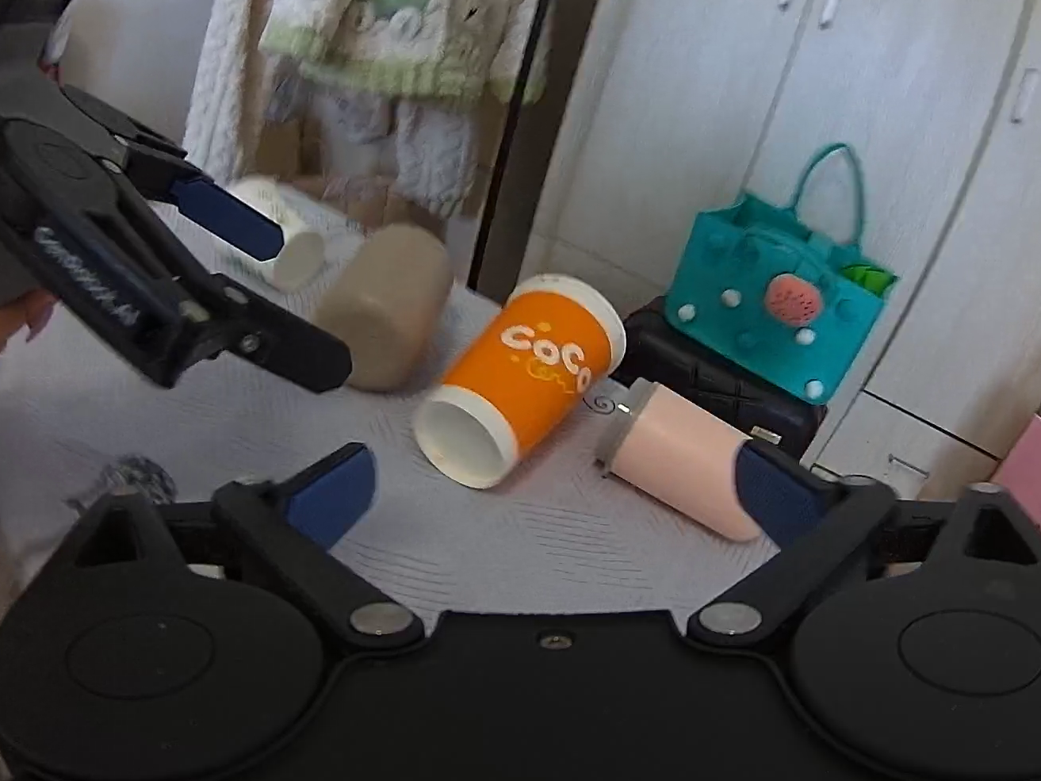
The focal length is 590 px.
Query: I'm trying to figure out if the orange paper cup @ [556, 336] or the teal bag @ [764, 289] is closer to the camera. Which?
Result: That's the orange paper cup.
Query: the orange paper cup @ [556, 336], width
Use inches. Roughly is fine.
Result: Around 3 inches, I'd say.
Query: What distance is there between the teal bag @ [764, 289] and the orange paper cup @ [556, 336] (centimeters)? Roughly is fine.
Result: Best guess: 53 centimeters.
